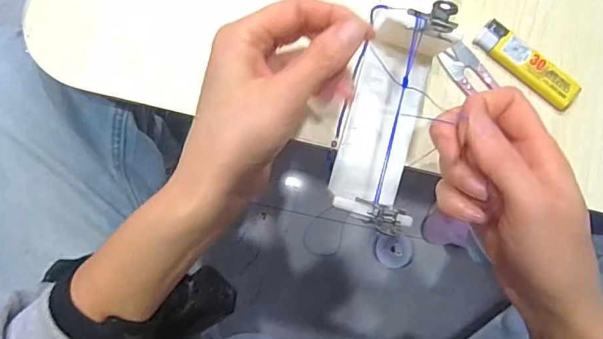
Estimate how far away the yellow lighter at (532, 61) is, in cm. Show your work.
Edge pixels: (481, 29), (573, 101)
Real span ≈ 8.5 cm
Span in pixels = √((573 − 481)² + (101 − 29)²) = 117 px
Focal length ≈ 480 px
Depth = focal length × real span ÷ span in pixels = 480 × 8.5 ÷ 117 = 34.9 cm
